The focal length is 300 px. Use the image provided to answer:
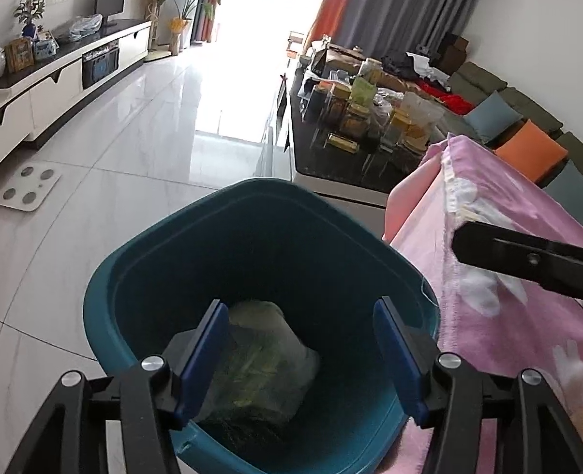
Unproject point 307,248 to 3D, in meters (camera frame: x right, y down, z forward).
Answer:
(0.014, 0.009, 0.248)

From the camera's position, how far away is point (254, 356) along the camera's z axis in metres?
0.232

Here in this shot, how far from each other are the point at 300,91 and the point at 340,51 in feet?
4.466

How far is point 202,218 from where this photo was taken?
0.666 ft

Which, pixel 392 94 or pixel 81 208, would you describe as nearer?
pixel 81 208

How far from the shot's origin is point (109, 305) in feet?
0.441

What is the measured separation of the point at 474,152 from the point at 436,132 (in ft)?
2.476

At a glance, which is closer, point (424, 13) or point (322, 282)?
point (322, 282)

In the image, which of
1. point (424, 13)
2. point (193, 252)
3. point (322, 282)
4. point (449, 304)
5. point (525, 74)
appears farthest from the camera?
point (424, 13)

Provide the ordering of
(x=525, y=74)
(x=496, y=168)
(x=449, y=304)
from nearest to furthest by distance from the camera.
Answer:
(x=449, y=304) < (x=496, y=168) < (x=525, y=74)

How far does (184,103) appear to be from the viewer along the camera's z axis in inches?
64.57

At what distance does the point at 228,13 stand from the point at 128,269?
3693 mm

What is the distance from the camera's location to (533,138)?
4.395 feet

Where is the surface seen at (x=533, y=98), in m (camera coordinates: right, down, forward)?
(1.977, -1.126, 1.628)

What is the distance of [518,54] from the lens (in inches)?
67.75

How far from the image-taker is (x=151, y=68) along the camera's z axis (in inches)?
75.58

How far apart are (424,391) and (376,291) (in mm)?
174

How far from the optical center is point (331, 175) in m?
0.793

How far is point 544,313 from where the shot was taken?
145mm

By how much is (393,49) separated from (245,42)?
1.752 metres

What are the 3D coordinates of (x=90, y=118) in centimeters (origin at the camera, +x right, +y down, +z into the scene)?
(-112.0, -63.9, 127.7)

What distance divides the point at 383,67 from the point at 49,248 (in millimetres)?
2631

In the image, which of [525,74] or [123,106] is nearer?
[123,106]
